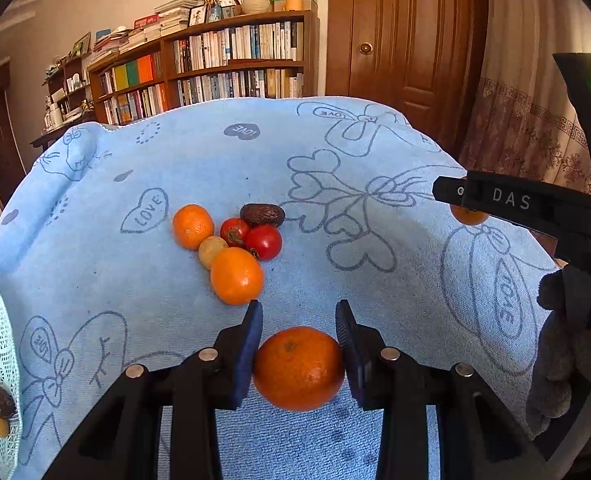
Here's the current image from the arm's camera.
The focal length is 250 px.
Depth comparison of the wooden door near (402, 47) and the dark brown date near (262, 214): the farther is the wooden door.
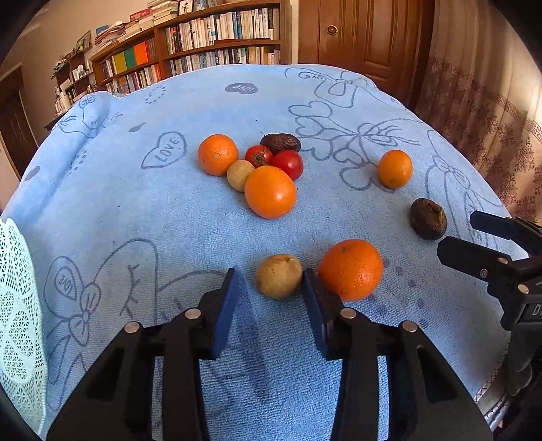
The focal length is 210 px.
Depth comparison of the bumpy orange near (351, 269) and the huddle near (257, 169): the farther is the huddle.
